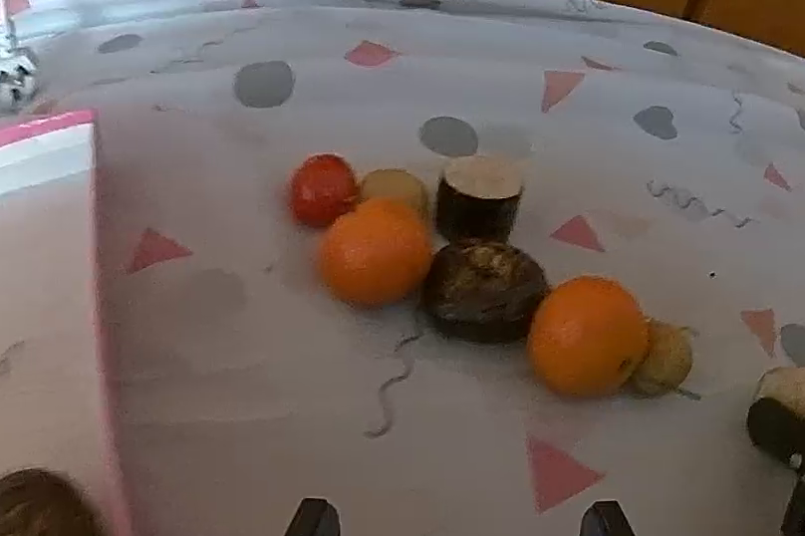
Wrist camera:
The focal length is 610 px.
| estimated width of the big orange at 587,334 (m) | 0.04 |
| distance camera to the red tomato (m) | 0.23 |
| sensor-to-big orange at 587,334 distance (m) | 0.19 |
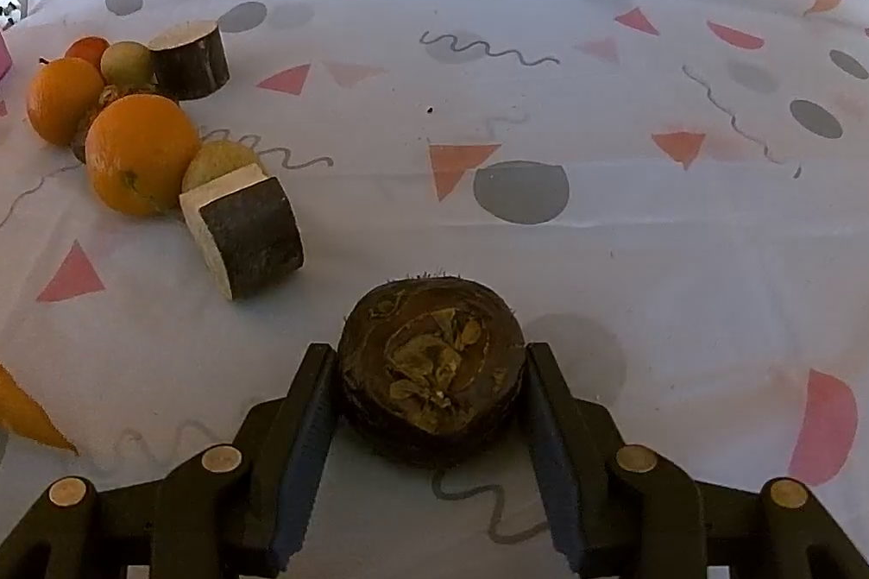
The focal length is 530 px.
| estimated width of the dark brown round fruit at 431,352 (m) | 0.04 |
| distance camera to the cloth (m) | 0.18 |
| sensor-to-dark brown round fruit at 431,352 distance (m) | 0.10 |
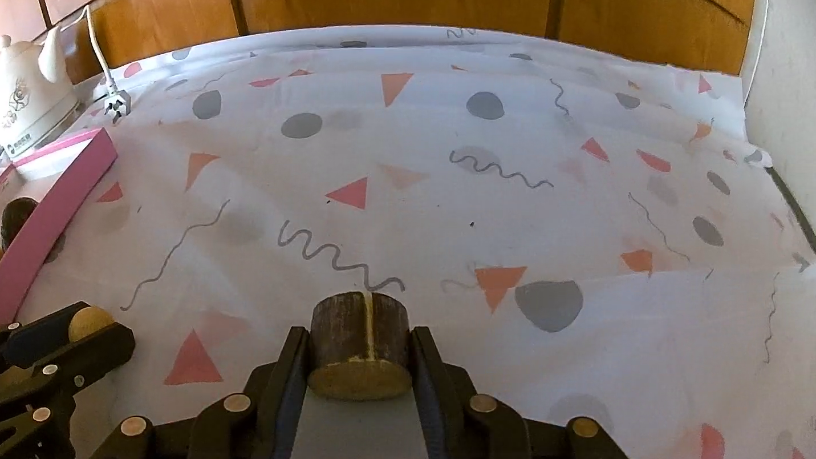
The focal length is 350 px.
| estimated width of the dark cut stub at 358,332 (m) | 0.03 |
| distance camera to the dark cut stub at 358,332 (m) | 0.10 |
| sensor-to-small yellow fruit at 88,319 distance (m) | 0.12 |
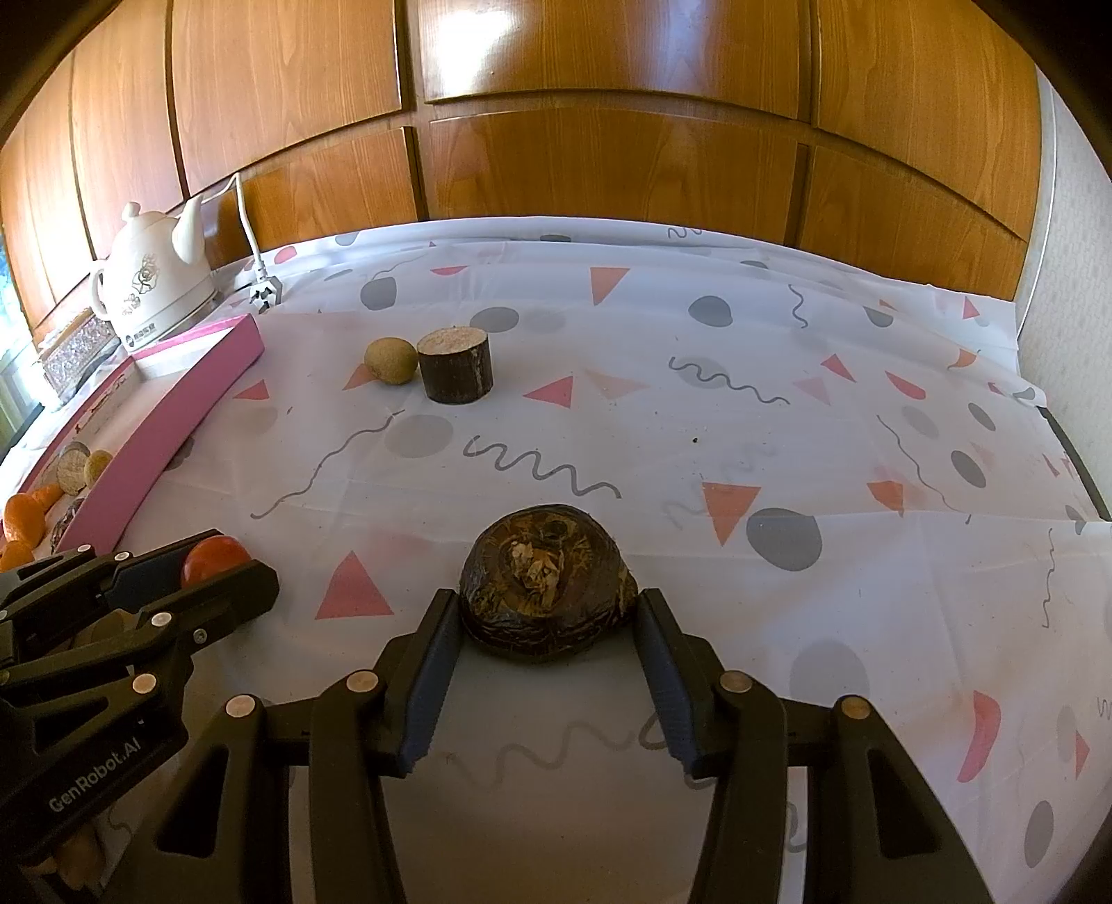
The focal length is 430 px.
| distance camera to the tan round fruit at 391,359 (m) | 0.20 |
| sensor-to-dark cut stub at 546,582 distance (m) | 0.10 |
